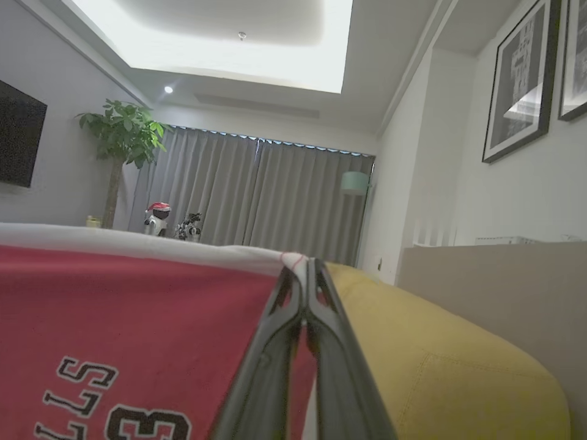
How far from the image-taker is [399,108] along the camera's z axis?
2868mm

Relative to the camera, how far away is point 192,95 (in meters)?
3.981

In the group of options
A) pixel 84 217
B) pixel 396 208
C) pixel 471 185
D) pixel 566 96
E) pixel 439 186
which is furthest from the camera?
pixel 84 217

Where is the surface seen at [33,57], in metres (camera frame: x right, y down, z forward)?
(-2.152, -1.348, 2.547)

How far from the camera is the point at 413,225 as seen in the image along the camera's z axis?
5.982 feet

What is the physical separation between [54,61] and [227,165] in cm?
196.8

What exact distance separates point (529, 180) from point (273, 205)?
3.063 m

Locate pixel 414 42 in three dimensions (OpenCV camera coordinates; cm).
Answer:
(90.5, -133.0, 231.3)

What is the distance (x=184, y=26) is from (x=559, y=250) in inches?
119.76

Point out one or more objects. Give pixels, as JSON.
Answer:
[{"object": "shorts", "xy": [63, 317]}]

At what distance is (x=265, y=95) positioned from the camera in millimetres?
3638

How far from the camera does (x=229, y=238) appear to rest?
3899 millimetres

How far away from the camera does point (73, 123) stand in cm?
303.6

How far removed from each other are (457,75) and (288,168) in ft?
7.794

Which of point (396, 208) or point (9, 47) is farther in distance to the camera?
point (9, 47)

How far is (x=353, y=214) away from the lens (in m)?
3.880

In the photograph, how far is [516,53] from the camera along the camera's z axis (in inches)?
56.28

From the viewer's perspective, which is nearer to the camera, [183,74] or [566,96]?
[566,96]
